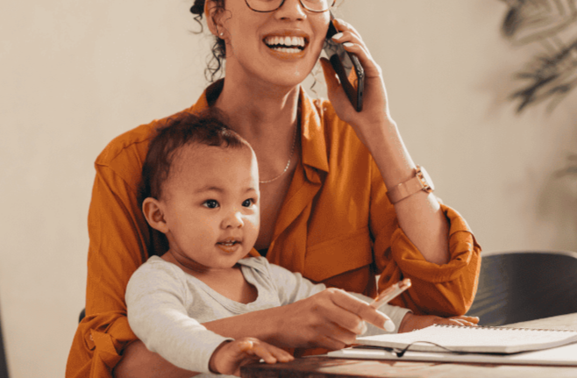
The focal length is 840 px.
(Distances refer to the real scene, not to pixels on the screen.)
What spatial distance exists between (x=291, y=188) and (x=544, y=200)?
2.31 meters

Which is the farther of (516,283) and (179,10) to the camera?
(179,10)

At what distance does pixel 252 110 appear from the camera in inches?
61.1

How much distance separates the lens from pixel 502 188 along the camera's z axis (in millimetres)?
3443

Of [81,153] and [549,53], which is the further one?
[549,53]

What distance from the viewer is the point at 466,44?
11.1 ft

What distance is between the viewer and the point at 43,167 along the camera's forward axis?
2.46m

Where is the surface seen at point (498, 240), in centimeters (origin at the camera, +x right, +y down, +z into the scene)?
(85, 21, 341)

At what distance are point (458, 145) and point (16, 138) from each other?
1.73 m

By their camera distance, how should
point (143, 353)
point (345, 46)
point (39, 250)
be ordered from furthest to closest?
point (39, 250), point (345, 46), point (143, 353)

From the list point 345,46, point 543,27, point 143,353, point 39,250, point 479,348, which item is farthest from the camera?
point 543,27

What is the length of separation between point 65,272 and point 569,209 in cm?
222

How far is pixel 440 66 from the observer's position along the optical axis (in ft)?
10.9

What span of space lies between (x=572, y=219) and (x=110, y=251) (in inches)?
108

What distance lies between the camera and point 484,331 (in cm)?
107

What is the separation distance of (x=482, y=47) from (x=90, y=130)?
5.54 ft

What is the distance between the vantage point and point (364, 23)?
3168 mm

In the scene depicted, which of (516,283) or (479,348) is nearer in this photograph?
(479,348)

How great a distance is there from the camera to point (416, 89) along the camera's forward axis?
10.7 ft

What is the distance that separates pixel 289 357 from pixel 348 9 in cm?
235

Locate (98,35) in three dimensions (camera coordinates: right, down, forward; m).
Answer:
(-0.58, -0.47, 2.57)

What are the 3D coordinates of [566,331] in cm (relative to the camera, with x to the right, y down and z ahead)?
(34, 18, 103)

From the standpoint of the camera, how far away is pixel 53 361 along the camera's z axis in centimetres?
244
